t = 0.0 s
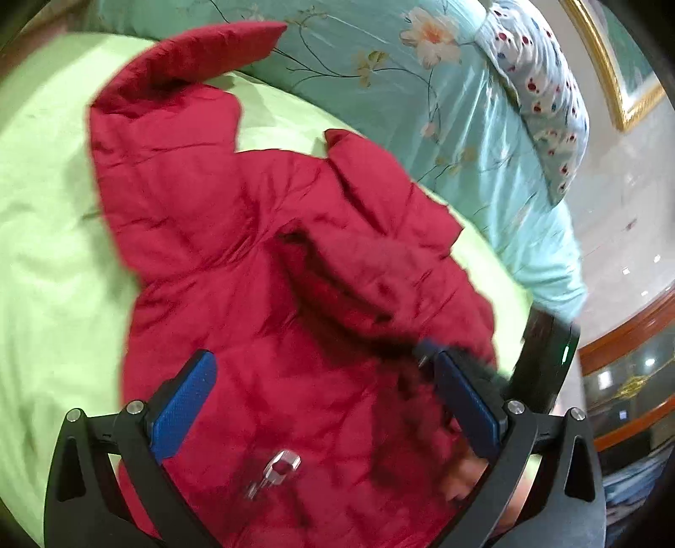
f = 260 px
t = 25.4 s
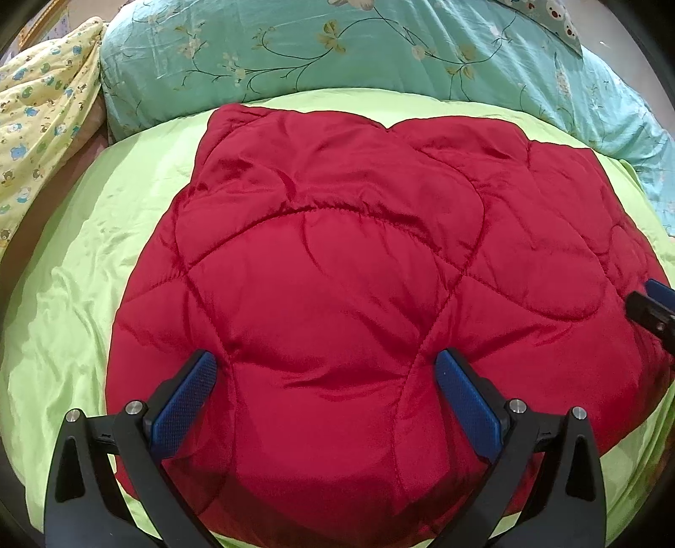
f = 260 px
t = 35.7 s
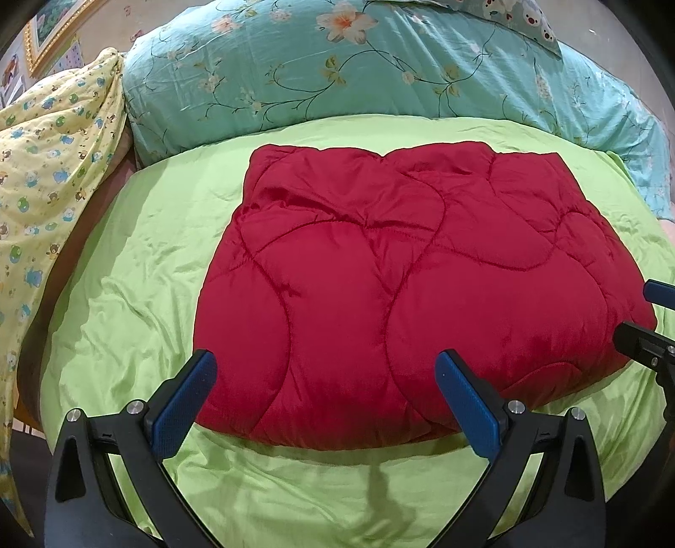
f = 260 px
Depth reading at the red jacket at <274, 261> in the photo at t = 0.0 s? 20.5 cm
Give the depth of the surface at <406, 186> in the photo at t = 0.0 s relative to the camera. 35.1 cm
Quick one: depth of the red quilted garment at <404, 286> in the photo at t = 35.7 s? 16.6 cm
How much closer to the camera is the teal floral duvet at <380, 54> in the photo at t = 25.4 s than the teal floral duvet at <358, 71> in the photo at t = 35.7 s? 7.5 cm
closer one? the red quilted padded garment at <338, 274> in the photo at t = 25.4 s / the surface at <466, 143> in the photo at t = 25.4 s the red quilted padded garment at <338, 274> in the photo at t = 25.4 s
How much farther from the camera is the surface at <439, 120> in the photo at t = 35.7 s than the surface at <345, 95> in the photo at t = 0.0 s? 13.2 cm
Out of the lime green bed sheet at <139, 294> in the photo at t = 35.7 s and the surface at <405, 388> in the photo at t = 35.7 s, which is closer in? the surface at <405, 388> in the photo at t = 35.7 s
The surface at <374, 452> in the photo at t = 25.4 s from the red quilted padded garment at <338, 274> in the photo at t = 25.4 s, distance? 7.4 cm
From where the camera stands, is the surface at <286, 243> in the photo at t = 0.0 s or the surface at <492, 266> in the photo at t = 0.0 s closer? the surface at <286, 243> in the photo at t = 0.0 s
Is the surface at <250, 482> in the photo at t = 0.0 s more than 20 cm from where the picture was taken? no
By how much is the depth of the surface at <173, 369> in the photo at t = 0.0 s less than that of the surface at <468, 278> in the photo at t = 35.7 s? 2.7 cm
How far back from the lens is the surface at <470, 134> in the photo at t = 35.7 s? 43.9 cm
